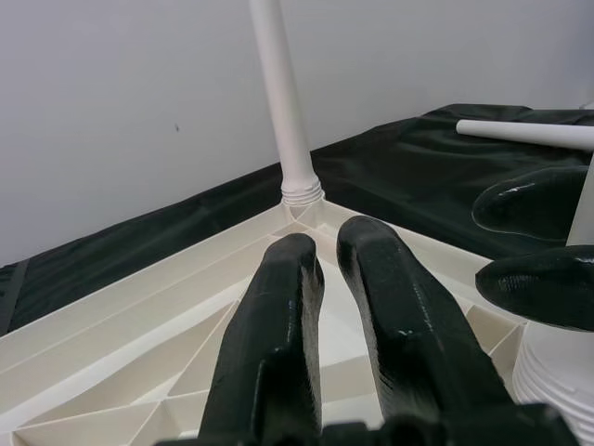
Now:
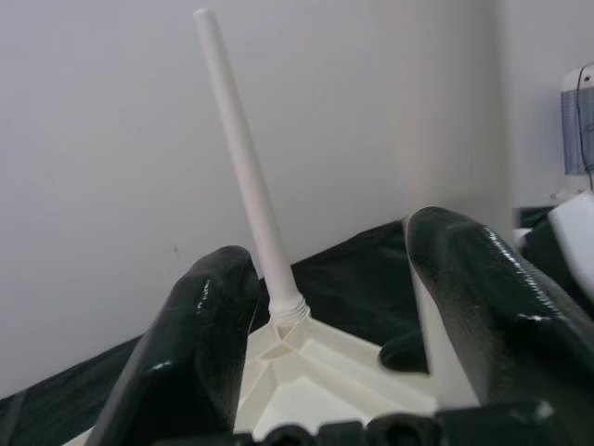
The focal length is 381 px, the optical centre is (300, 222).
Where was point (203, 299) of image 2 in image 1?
on the gripper
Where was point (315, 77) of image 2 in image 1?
out of view
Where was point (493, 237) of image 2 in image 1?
on the gripper
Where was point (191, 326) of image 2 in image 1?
on the gripper
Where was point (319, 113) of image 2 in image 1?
out of view
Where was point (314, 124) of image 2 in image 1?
out of view
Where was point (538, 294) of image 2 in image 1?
on the gripper
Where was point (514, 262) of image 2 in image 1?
on the gripper
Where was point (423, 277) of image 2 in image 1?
on the gripper
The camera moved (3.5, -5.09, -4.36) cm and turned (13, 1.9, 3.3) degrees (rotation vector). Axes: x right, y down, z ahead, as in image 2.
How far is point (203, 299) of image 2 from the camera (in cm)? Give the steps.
Same point in image 1: it moves with the camera, so can't triangulate
Depth: about 6.9 cm
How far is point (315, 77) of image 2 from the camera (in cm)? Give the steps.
Same point in image 1: out of view, so can't triangulate
Depth: about 79.2 cm
